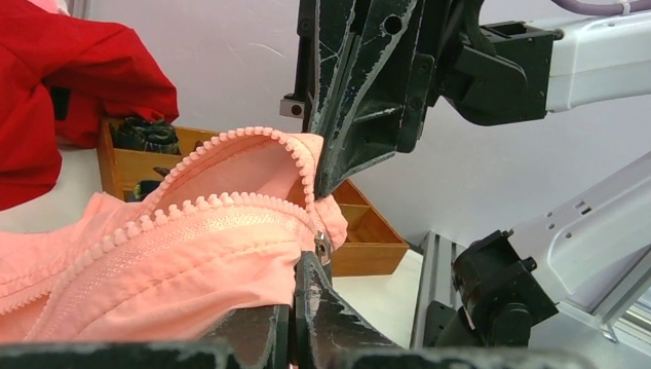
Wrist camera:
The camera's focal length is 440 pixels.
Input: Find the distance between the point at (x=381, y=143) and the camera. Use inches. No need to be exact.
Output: 9 inches
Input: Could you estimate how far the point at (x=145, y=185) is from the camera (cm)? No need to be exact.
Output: 44 centimetres
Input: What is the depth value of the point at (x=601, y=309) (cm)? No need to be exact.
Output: 71 centimetres
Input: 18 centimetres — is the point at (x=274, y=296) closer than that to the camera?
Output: yes
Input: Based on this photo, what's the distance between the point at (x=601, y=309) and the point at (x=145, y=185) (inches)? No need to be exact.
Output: 28 inches
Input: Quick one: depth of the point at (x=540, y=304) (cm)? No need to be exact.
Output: 39 centimetres
